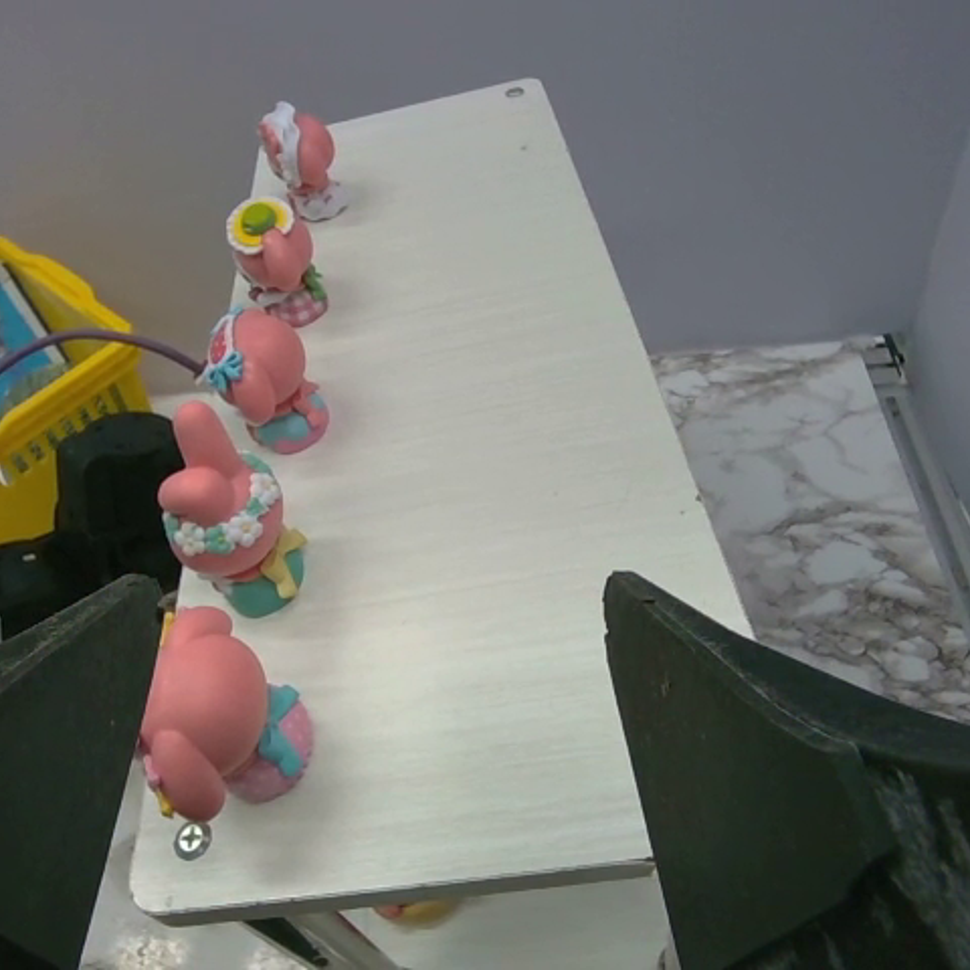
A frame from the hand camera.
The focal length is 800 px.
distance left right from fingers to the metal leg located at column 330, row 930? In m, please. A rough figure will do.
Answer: The horizontal offset in the image from the tool tip to the metal leg located at column 330, row 930 is 0.03 meters to the left.
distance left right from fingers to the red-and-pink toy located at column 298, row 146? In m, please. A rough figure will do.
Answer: The horizontal offset in the image from the tool tip to the red-and-pink toy located at column 298, row 146 is 0.05 meters to the left.
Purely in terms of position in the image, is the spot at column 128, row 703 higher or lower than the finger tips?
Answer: The spot at column 128, row 703 is lower in the image.
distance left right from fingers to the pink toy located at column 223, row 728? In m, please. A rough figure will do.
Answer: The horizontal offset in the image from the tool tip to the pink toy located at column 223, row 728 is 0.04 meters to the left.
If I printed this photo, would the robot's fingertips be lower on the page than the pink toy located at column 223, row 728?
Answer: No.
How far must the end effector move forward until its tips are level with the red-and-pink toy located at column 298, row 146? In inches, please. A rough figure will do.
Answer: Measured along the approach axis, the fingertips are short of the red-and-pink toy located at column 298, row 146 by 13 inches.
